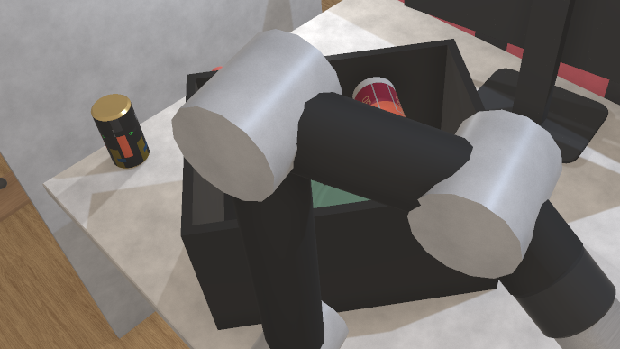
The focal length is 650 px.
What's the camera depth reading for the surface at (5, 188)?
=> Roughly 2.228 meters.
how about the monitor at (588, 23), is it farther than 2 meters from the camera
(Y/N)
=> N
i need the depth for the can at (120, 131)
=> The camera is 1.078 meters from the can at (120, 131).
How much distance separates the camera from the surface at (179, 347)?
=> Roughly 1.777 meters from the viewpoint.
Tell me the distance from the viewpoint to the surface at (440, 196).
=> I'd estimate 0.429 meters.
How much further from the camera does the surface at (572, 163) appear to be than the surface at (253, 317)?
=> It's 0.161 meters farther away.
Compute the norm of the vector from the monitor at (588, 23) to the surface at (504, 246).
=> Roughly 0.664 meters.
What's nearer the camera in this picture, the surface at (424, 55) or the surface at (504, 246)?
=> The surface at (504, 246), it seems.
